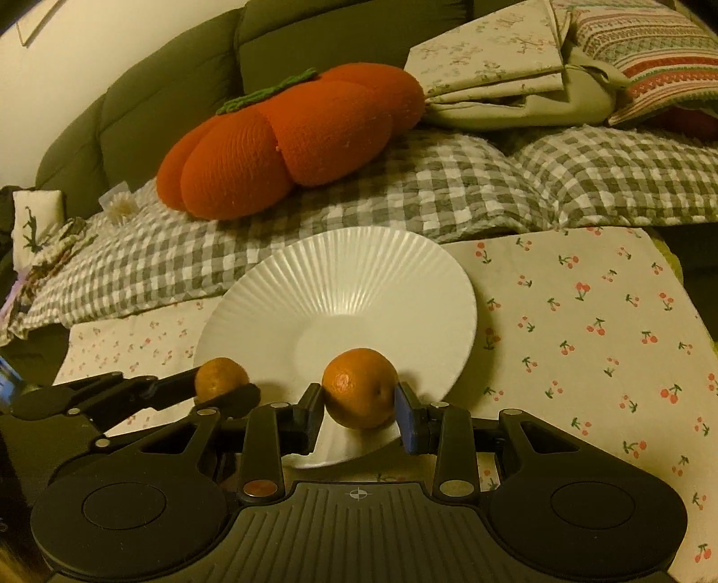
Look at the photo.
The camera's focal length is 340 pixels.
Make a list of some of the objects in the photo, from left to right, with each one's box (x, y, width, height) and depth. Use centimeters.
gray checkered cushion: [0, 130, 556, 215], 30.6 cm
cherry print tablecloth: [57, 227, 661, 356], 19.7 cm
orange pumpkin pillow: [157, 63, 267, 157], 28.3 cm
white plate: [195, 226, 282, 242], 25.6 cm
folded floral fabric: [405, 0, 163, 103], 31.3 cm
folded floral fabric: [424, 41, 205, 91], 28.2 cm

